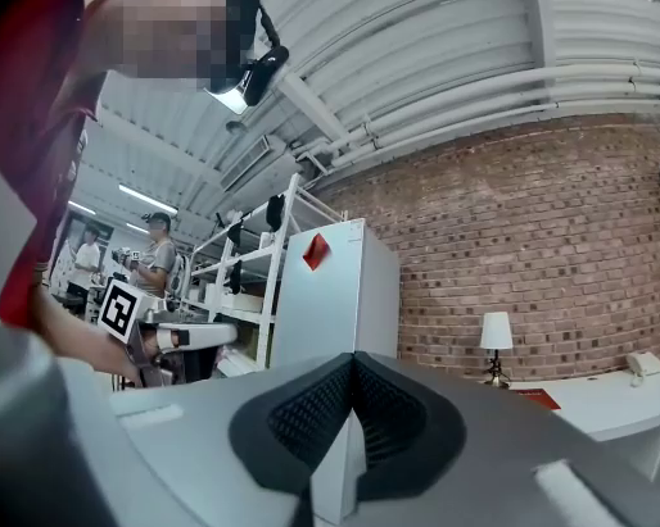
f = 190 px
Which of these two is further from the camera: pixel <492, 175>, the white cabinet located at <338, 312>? pixel <492, 175>
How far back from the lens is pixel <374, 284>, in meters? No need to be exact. roughly 0.92 m
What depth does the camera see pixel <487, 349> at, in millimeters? roughly 817 mm
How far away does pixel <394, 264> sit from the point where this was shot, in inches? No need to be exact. roughly 47 in
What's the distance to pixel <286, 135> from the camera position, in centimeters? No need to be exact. roughly 202 cm
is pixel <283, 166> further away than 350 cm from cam no
